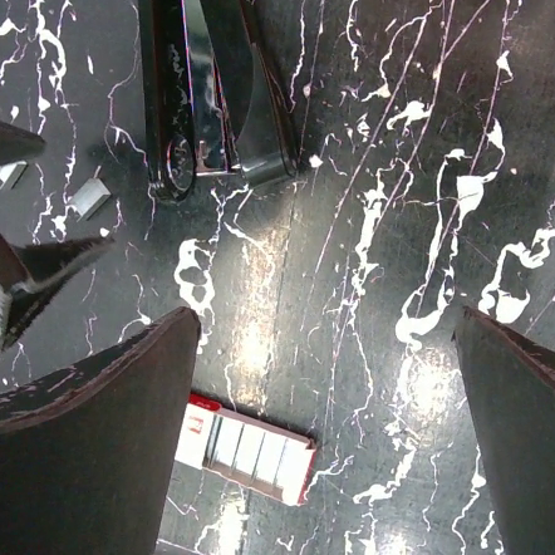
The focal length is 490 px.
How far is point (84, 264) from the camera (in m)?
0.25
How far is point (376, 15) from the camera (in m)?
0.24
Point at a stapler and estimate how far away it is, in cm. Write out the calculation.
Location: (216, 106)
Endpoints: (144, 78), (274, 70)
Size in pixels = sqrt((274 - 144)^2 + (78 - 70)^2) = 130 px
Physical size: about 6.5 cm
Distance = focal length * physical size / size in pixels = 490 * 6.5 / 130 = 24.5 cm
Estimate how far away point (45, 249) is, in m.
0.21
